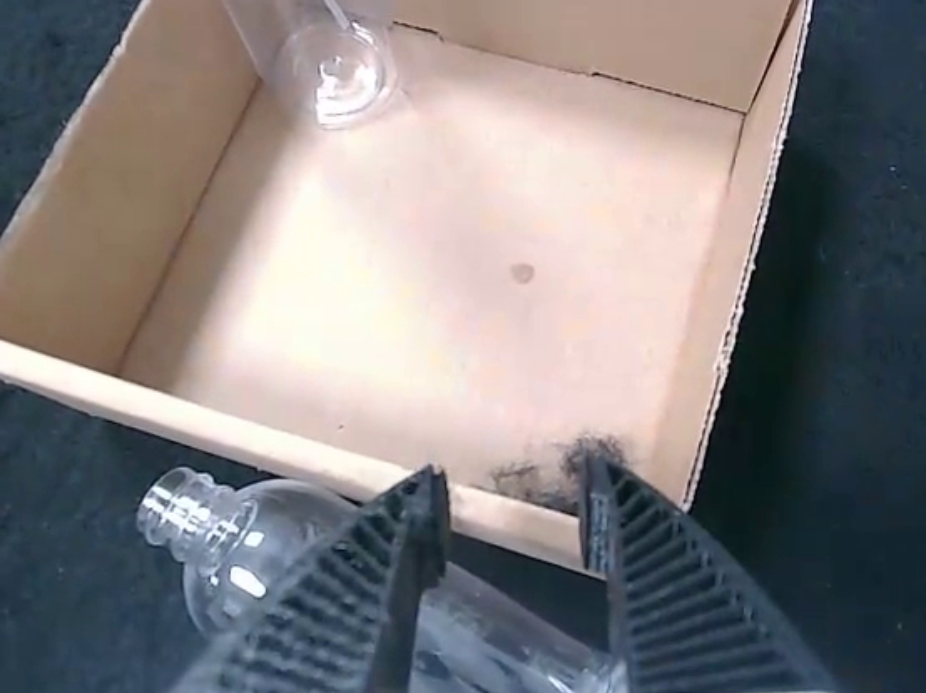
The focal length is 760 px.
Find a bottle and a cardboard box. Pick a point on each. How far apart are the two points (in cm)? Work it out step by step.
Bottle: at (321, 50), depth ≈ 23.8 cm
Cardboard box: at (477, 283), depth ≈ 21.9 cm
Offset in the image plane ≈ 9.0 cm
Depth offset = 23.8 − 21.9 = 1.9 cm
Distance = √(offset in the image plane² + depth offset²) = √(9.0² + 1.9²) = 9.2 cm
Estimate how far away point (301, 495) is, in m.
0.177
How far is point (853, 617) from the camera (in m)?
0.190
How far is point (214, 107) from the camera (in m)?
0.223
